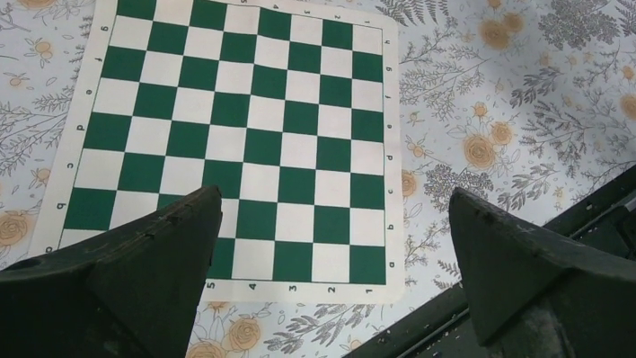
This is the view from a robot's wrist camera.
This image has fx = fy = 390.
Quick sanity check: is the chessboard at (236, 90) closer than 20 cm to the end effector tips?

Nope.

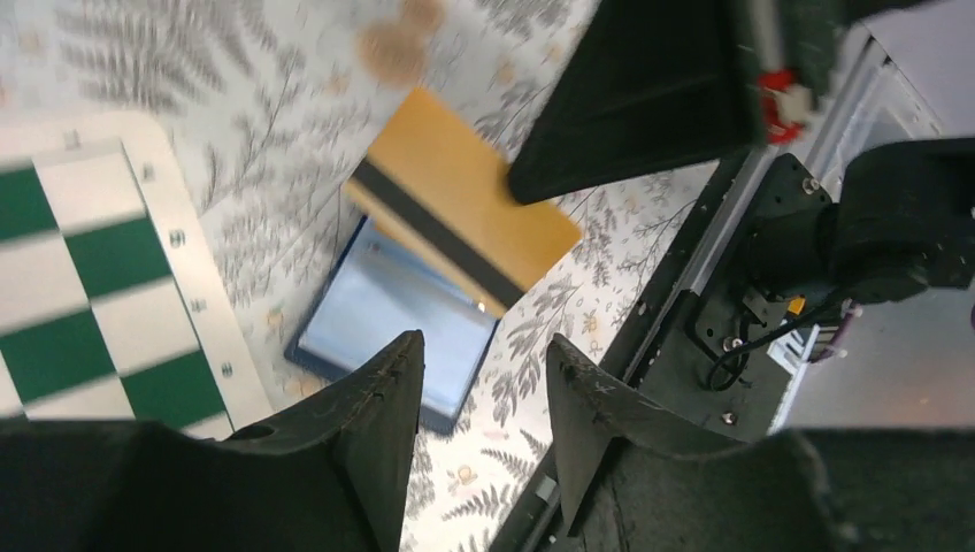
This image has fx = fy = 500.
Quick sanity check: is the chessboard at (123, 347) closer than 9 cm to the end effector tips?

Nope.

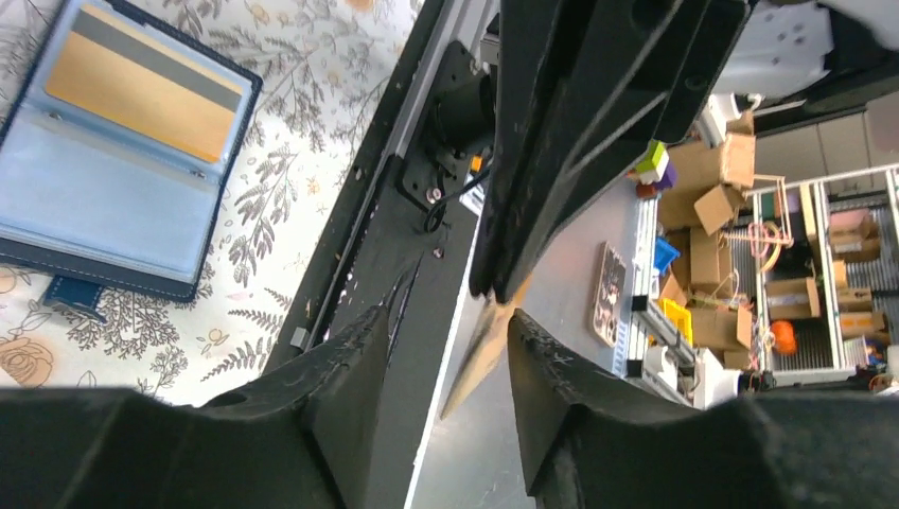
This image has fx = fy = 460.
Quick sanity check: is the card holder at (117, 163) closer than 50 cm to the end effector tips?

Yep.

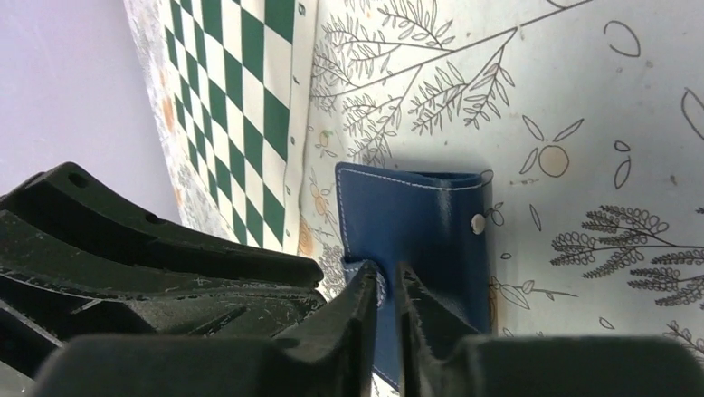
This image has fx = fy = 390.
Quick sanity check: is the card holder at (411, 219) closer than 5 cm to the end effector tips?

Yep.

